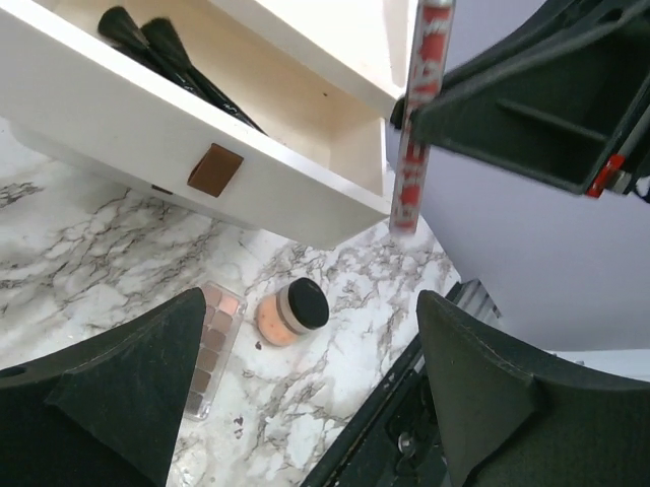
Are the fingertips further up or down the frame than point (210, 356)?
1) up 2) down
1
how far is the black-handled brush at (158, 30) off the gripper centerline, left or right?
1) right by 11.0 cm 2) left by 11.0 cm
2
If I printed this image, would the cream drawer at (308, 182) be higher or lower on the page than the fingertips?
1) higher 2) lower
1
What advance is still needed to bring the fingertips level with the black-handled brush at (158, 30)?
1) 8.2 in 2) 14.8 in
1
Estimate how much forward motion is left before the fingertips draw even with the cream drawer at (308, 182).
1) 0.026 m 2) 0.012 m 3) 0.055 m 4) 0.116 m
4
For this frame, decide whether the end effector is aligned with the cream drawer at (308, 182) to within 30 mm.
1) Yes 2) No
2
